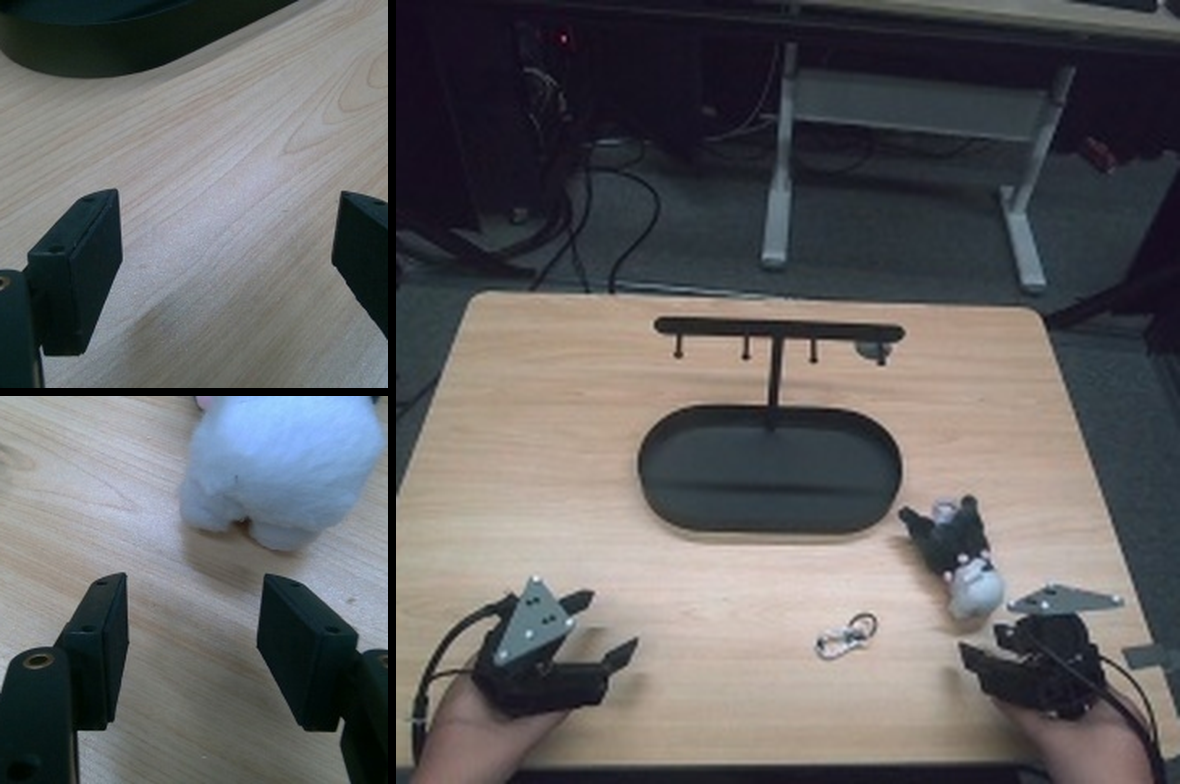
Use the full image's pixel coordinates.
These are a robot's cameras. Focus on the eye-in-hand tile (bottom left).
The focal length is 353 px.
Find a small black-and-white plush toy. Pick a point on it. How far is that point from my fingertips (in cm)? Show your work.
Where the fingertips would meet: at (193, 610), depth ≈ 11.2 cm
Small black-and-white plush toy: at (281, 459), depth ≈ 8.6 cm
Forward = object depth - fingertip depth = 8.6 - 11.2 = -2.6 cm
Right of the fingertips ≈ 2.0 cm
Down from the fingertips ≈ -3.8 cm
Straight-line distance = sqrt(forward^2 + right^2 + down^2) = sqrt((-2.6)^2 + 2.0^2 + (-3.8)^2) = 5.0 cm
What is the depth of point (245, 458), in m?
0.088
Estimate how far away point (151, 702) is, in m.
0.115
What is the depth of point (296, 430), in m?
0.084
